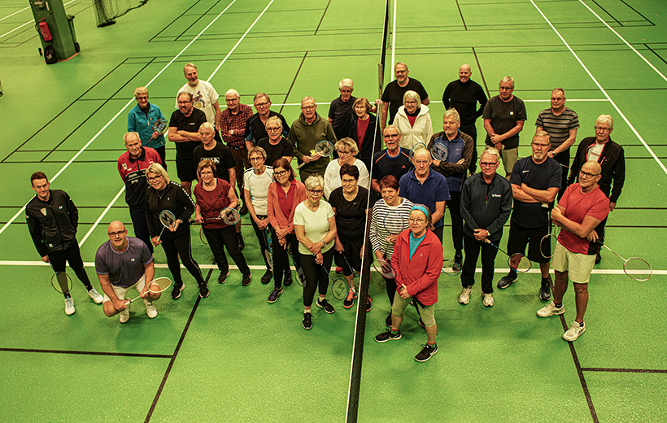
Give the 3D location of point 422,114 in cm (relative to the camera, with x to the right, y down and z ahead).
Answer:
(132, -144, 727)

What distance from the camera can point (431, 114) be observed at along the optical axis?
11.4 m

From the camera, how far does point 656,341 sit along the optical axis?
5.75 meters

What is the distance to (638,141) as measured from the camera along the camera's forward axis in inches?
390

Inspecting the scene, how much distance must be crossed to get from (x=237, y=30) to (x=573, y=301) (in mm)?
15703

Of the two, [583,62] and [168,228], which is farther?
[583,62]

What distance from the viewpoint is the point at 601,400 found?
5.15 m

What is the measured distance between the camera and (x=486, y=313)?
6.34 meters

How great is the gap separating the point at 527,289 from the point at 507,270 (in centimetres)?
45

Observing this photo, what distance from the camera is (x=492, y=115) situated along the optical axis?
7871 millimetres

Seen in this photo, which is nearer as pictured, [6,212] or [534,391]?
[534,391]

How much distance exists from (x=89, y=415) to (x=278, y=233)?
9.54ft

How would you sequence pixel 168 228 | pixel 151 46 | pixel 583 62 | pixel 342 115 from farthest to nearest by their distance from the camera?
1. pixel 151 46
2. pixel 583 62
3. pixel 342 115
4. pixel 168 228

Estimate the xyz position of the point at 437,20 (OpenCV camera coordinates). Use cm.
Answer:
(379, -698, 1794)

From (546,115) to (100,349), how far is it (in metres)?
6.88

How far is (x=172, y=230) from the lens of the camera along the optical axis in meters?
6.16

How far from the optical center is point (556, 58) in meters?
14.1

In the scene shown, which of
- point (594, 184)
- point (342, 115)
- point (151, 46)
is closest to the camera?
point (594, 184)

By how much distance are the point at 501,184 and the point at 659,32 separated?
13.6m

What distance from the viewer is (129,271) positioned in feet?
19.8

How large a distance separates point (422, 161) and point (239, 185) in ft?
11.2

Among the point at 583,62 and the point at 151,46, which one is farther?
the point at 151,46

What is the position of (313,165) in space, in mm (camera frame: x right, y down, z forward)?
(-299, -689, 7352)
